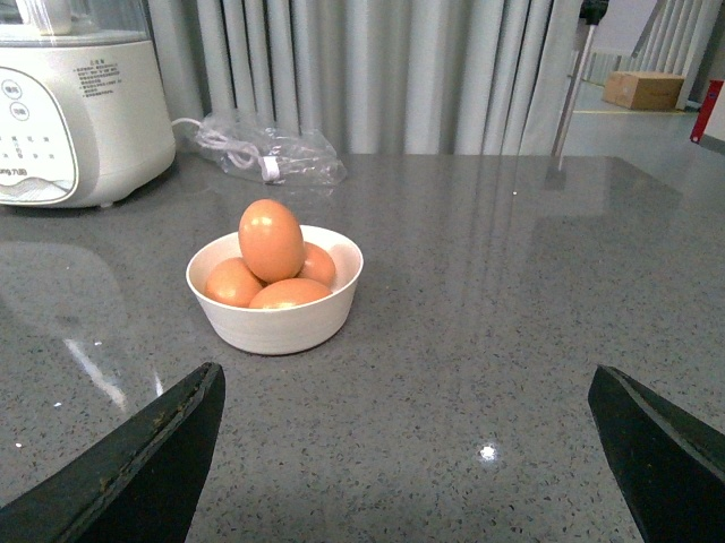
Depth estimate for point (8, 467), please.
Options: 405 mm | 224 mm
224 mm
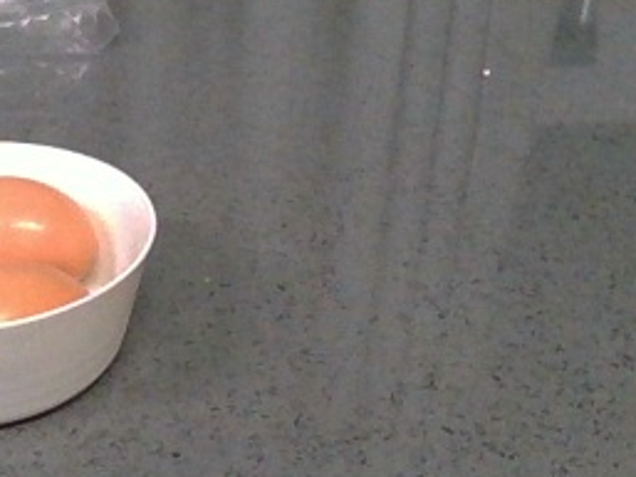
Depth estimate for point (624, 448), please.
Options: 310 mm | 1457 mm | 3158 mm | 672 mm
310 mm
